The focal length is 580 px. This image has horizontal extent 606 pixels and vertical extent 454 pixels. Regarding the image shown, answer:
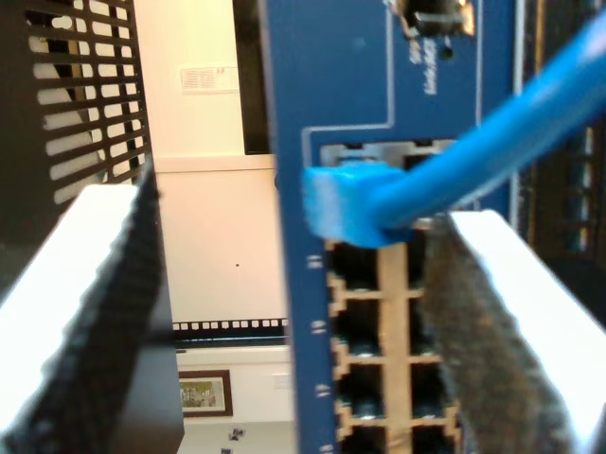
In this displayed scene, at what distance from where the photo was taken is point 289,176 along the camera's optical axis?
117mm

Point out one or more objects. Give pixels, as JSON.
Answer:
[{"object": "thin bright-blue network cable", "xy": [493, 142]}]

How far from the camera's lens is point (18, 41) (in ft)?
1.027

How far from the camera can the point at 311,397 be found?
131 mm

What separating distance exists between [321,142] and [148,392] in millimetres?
453

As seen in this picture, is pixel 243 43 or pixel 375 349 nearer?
pixel 375 349

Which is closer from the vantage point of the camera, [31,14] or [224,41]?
[31,14]

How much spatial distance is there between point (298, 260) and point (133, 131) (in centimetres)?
40.9

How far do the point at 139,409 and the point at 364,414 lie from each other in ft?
1.333

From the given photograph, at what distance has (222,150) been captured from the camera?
100.26 inches

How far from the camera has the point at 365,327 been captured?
13.2 centimetres

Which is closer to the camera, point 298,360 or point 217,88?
point 298,360

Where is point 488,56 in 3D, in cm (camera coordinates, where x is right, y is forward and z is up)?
(3.3, 10.7, 3.1)

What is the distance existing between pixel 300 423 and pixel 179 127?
251.0 centimetres

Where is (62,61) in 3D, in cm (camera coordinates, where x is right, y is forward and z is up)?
(-15.4, 36.3, 10.2)

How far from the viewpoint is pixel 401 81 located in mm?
110

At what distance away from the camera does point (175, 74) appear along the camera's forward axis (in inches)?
97.87

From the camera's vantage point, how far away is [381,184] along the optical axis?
3.61 inches
